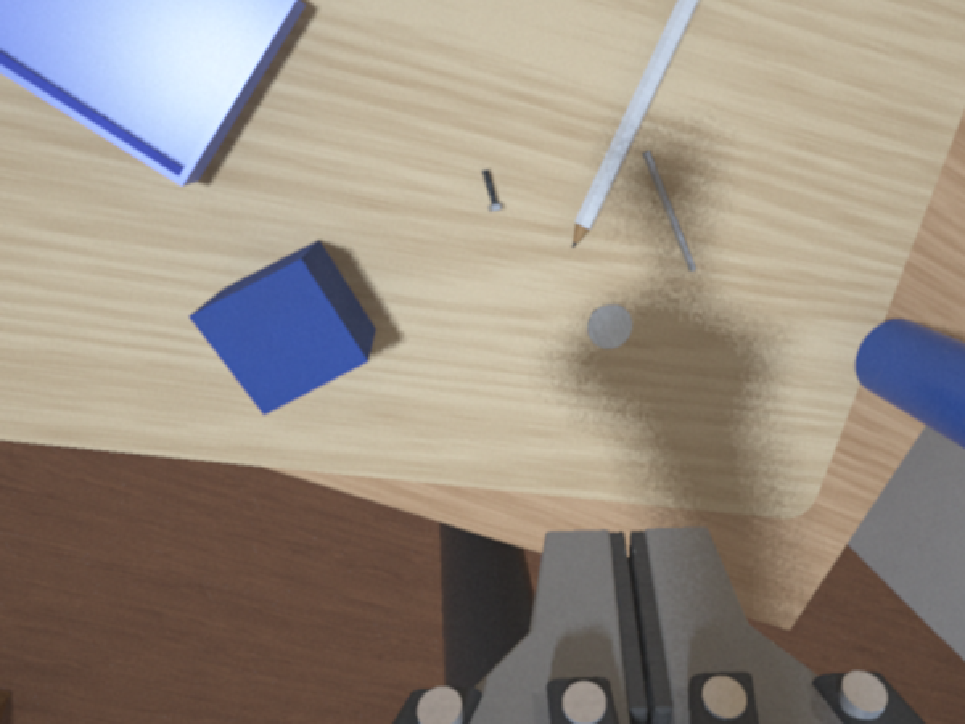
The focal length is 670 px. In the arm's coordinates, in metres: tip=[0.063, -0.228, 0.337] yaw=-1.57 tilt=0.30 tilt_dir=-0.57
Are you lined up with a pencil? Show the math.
Pencil: pixel (648, 86)
Spot straight below the gripper: (486, 255)
Offset right in the image ≈ 0.077 m
Offset up in the image ≈ 0.075 m
Image right, in the arm's axes = (cos(yaw), sin(yaw)) = (cos(-1.57), sin(-1.57)) = (0.001, -1.000)
Image up, in the arm's axes = (-sin(yaw), cos(yaw)) = (1.000, 0.001)
Move = offset right × image right + offset up × image up = 0.077 × (0.001, -1.000) + 0.075 × (1.000, 0.001) = (0.075, -0.077) m
New position = tip + move = (0.063, -0.228) + (0.075, -0.077) = (0.138, -0.305) m
Distance to move = √(0.075² + (-0.077)²) = 0.107 m
Lined up (within 0.02 m)? 0.107 ≥ 0.02, so no
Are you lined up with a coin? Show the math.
Coin: pixel (610, 325)
Spot straight below the gripper: (486, 255)
Offset right in the image ≈ 0.062 m
Offset up in the image ≈ -0.039 m
Image right, in the arm's axes = (cos(yaw), sin(yaw)) = (cos(-1.57), sin(-1.57)) = (0.001, -1.000)
Image up, in the arm's axes = (-sin(yaw), cos(yaw)) = (1.000, 0.001)
Move = offset right × image right + offset up × image up = 0.062 × (0.001, -1.000) + (-0.039) × (1.000, 0.001) = (-0.039, -0.062) m
New position = tip + move = (0.063, -0.228) + (-0.039, -0.062) = (0.024, -0.290) m
Distance to move = √((-0.039)² + (-0.062)²) = 0.073 m
Lined up (within 0.02 m)? 0.073 ≥ 0.02, so no
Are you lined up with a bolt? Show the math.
Bolt: pixel (491, 192)
Spot straight below the gripper: (486, 255)
Offset right in the image ≈ 0.003 m
Offset up in the image ≈ 0.030 m
Image right, in the arm's axes = (cos(yaw), sin(yaw)) = (cos(-1.57), sin(-1.57)) = (0.001, -1.000)
Image up, in the arm's axes = (-sin(yaw), cos(yaw)) = (1.000, 0.001)
Move = offset right × image right + offset up × image up = 0.003 × (0.001, -1.000) + 0.030 × (1.000, 0.001) = (0.030, -0.003) m
New position = tip + move = (0.063, -0.228) + (0.030, -0.003) = (0.093, -0.231) m
Distance to move = √(0.030² + (-0.003)²) = 0.030 m
Lined up (within 0.02 m)? 0.030 ≥ 0.02, so no
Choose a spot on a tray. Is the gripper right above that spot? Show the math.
Tray: pixel (142, 39)
Spot straight below the gripper: (486, 255)
Offset right in the image ≈ -0.130 m
Offset up in the image ≈ 0.092 m
Image right, in the arm's axes = (cos(yaw), sin(yaw)) = (cos(-1.57), sin(-1.57)) = (0.001, -1.000)
Image up, in the arm's axes = (-sin(yaw), cos(yaw)) = (1.000, 0.001)
Move = offset right × image right + offset up × image up = -0.130 × (0.001, -1.000) + 0.092 × (1.000, 0.001) = (0.092, 0.130) m
New position = tip + move = (0.063, -0.228) + (0.092, 0.130) = (0.155, -0.098) m
Distance to move = √(0.092² + 0.130²) = 0.159 m
Lined up (within 0.02 m)? 0.159 ≥ 0.02, so no
